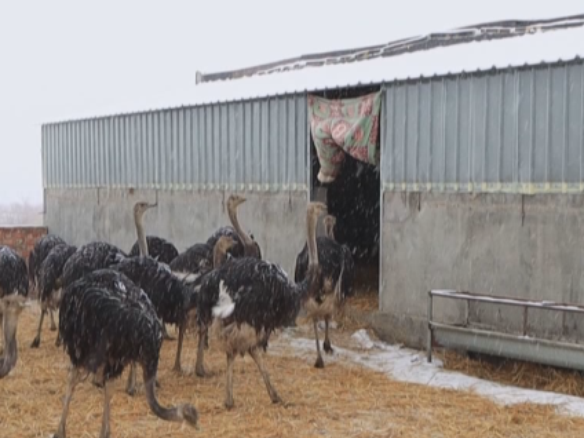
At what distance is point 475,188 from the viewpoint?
1136 centimetres

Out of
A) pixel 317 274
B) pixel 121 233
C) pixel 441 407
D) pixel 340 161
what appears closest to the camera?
pixel 441 407

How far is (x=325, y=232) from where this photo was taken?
1318 cm

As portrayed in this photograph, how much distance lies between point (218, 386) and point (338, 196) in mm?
7179

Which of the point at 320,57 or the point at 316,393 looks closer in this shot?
the point at 316,393

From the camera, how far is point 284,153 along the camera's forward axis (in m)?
14.5

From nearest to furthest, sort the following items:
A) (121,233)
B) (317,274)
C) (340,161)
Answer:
(317,274), (340,161), (121,233)

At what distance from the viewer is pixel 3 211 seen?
54025 mm

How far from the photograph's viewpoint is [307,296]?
11147 mm

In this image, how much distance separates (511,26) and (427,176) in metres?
5.06

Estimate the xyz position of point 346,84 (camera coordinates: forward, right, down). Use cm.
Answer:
(1332, 69, -170)

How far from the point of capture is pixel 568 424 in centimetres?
849

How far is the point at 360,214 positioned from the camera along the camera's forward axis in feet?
57.5

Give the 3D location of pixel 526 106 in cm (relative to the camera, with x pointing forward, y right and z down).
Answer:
(1076, 240, -114)

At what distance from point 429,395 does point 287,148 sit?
5.53 m

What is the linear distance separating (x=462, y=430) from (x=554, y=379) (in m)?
2.35

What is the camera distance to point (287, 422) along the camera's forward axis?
8518 millimetres

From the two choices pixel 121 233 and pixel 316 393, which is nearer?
pixel 316 393

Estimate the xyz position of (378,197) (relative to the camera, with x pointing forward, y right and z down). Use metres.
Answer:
(17.72, 1.45, -0.36)

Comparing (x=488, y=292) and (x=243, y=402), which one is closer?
(x=243, y=402)

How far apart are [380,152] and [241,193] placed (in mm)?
3114

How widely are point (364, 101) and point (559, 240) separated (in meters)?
3.58

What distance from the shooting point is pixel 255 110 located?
15078 millimetres
